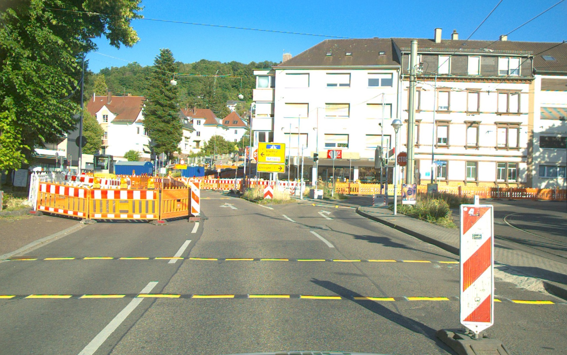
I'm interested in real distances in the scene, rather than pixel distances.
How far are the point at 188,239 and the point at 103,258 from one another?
2.71 metres

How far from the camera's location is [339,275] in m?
7.51

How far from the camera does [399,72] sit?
4773 cm

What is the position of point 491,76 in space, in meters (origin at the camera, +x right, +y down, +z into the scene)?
(20.27, -9.33, 47.54)

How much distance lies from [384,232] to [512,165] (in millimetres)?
39534

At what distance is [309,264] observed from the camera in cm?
846

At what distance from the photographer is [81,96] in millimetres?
25097

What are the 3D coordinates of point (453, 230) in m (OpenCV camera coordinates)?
(4.83, 1.56, 13.96)

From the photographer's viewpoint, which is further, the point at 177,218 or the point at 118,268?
the point at 177,218

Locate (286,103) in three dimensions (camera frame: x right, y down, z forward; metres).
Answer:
(-0.23, -7.03, 49.90)

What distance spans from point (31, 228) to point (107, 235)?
98.4 inches

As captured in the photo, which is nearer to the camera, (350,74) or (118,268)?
(118,268)

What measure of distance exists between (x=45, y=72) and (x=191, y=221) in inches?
271

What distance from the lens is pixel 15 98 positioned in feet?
53.1

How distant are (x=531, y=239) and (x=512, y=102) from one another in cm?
3825

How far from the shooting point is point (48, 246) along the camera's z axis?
10.4 meters

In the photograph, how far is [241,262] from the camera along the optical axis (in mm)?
8624

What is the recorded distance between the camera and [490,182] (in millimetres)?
47570

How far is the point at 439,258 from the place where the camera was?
946cm

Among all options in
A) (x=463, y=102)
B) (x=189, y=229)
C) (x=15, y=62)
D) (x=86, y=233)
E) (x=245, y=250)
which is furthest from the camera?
(x=463, y=102)

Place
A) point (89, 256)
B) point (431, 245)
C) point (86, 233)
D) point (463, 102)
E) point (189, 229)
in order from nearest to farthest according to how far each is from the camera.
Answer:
point (89, 256)
point (431, 245)
point (86, 233)
point (189, 229)
point (463, 102)

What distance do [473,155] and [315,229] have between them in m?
37.9
